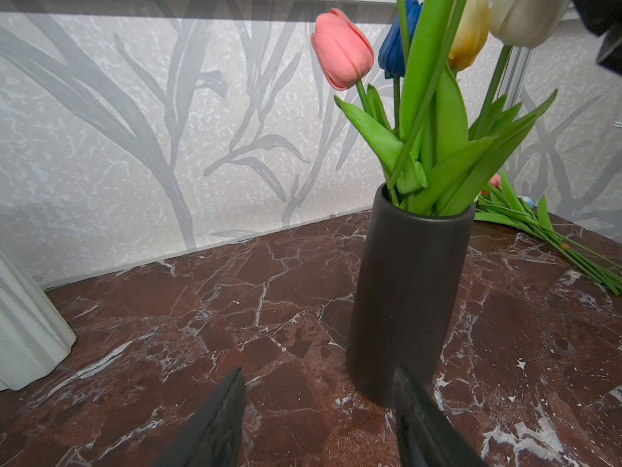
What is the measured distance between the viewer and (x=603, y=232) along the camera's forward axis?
552 millimetres

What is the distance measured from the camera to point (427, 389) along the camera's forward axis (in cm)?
26.9

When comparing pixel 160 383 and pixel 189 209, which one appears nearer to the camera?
pixel 160 383

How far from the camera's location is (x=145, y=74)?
40.2 centimetres

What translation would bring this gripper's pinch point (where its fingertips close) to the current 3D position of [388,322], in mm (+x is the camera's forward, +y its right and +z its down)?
(126, 64, 20)

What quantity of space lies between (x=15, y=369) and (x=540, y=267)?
0.75 meters

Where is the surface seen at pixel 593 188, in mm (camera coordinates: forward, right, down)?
(555, 621, -92)

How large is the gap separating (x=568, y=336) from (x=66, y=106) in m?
0.76

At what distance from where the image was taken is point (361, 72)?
16.1 cm

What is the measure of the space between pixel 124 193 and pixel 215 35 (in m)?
0.29

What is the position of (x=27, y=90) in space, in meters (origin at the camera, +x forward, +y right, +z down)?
(0.365, -0.384, -0.182)

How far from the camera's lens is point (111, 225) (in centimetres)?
48.0

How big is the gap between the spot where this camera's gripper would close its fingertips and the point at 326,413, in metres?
0.23

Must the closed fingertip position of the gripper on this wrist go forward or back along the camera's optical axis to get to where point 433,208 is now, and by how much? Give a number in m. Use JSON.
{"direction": "forward", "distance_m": 0.093}

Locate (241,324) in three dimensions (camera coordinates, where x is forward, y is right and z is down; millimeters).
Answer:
(375, -97, 120)

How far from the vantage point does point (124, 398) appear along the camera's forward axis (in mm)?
299

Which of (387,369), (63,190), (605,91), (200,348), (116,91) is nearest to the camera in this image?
(387,369)

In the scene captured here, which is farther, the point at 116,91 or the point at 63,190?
the point at 63,190

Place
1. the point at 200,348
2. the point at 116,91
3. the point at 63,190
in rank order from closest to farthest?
the point at 200,348, the point at 116,91, the point at 63,190

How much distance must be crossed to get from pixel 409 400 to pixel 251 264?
0.43 metres

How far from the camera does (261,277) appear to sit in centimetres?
45.0

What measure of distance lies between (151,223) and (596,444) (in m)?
0.67

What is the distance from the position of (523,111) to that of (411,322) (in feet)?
2.39

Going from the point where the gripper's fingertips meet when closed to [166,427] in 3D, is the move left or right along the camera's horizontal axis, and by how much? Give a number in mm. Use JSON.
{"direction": "left", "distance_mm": 151}

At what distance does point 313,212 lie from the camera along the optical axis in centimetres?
63.0

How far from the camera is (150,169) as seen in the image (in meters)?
0.46

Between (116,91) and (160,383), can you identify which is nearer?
(160,383)
